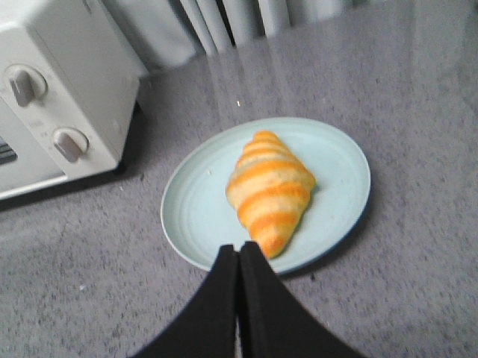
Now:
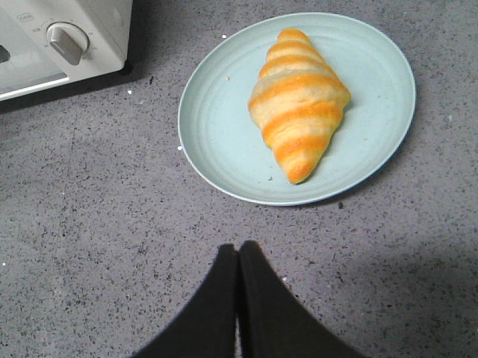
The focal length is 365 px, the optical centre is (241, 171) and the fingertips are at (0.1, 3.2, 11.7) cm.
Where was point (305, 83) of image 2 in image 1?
[272, 167]
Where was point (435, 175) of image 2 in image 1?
[398, 246]
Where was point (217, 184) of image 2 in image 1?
[195, 262]
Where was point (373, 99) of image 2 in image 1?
[337, 184]
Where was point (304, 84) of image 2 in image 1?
[271, 168]
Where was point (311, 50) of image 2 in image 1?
[280, 145]
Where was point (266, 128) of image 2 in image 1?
[240, 208]
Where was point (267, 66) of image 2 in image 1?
[241, 157]
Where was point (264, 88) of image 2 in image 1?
[238, 174]
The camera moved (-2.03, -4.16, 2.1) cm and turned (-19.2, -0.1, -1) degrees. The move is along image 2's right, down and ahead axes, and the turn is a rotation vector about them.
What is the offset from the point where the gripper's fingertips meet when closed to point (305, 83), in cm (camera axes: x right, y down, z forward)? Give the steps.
In image 1: (272, 167)
Lens distortion: small
Corrected for the turn = (272, 167) rotated by (19.2, 0.1, 1) degrees = (276, 40)
Parallax in y = 40 − 83 = -43 px
Pixels from centre = 40 − 171 = -131 px
Depth = (focal length × move down − pixels from centre × move ahead) / parallax = (365 × (-4.16) − (-131) × 2.1) / (-43) = (-1518.4 − (-275.1)) / (-43) = -1243.3 / (-43) = 28.9 cm
Right of the camera = (x − centre x) × depth / focal length = (305 − 241) × 28.9 / 365 = 5.1 cm
Down from the camera = (y − centre y) × depth / focal length = (83 − 171) × 28.9 / 365 = -7.0 cm
From the fingertips = (right, down, depth) − fingertips = (5.1, -7.0, 28.9) − (0.1, 3.2, 11.7) = (5.0, -10.2, 17.2) cm
Is that point where the fingertips would close? no
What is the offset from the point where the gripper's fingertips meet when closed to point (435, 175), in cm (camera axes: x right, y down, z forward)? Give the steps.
In image 1: (398, 246)
Lens distortion: small
Corrected for the turn = (398, 246) rotated by (19.2, 0.1, 1) degrees = (396, 125)
Parallax in y = 125 − 175 = -50 px
Pixels from centre = 125 − 171 = -46 px
Depth = (focal length × move down − pixels from centre × move ahead) / parallax = (365 × (-4.16) − (-46) × 2.1) / (-50) = (-1518.4 − (-96.6)) / (-50) = -1421.8 / (-50) = 28.4 cm
Right of the camera ≈ 14.9 cm
Down from the camera ≈ 0.3 cm
From the fingertips = (right, down, depth) − fingertips = (14.9, 0.3, 28.4) − (0.1, 3.2, 11.7) = (14.8, -2.9, 16.7) cm
Is that point where the fingertips would close? no
